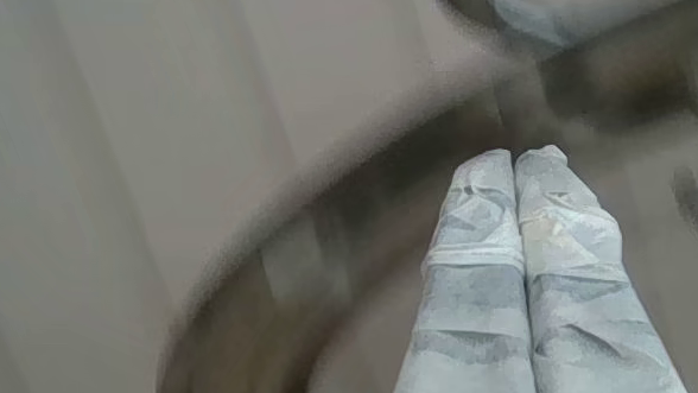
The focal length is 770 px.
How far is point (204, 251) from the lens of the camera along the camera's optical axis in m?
0.361

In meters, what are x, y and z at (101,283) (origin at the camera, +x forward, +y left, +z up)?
(0.363, 0.110, -0.039)

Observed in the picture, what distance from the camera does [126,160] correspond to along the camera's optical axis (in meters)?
0.356

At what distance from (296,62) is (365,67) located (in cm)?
3.0

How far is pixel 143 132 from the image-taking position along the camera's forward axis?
354 millimetres

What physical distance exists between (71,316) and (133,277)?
33 millimetres

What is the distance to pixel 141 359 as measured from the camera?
36.8 cm

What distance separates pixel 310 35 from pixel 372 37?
0.089ft

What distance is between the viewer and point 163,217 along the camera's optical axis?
1.178 feet

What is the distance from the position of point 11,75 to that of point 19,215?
60 mm

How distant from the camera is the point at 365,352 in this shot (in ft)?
1.255

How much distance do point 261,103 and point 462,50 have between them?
0.307 feet

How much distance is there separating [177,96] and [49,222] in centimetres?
7.9

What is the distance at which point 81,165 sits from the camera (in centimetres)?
35.6

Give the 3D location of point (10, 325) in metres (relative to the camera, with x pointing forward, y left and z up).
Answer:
(0.364, 0.150, -0.058)

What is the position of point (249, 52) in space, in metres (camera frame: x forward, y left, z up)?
(0.350, 0.042, 0.063)

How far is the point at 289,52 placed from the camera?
35.0cm

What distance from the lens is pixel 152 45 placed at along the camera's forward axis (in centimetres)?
34.9
